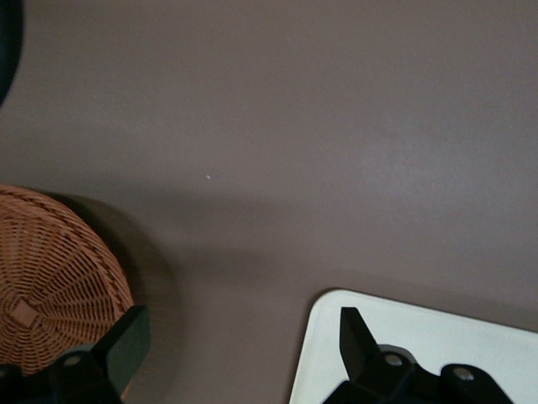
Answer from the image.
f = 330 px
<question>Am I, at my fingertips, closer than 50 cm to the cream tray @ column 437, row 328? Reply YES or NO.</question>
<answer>YES</answer>
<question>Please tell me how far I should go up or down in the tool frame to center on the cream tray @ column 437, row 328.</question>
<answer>down by 10.6 cm</answer>
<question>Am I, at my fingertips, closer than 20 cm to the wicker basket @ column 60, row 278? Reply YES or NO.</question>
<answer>NO</answer>
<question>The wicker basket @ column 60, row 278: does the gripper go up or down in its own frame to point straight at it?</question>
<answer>down</answer>
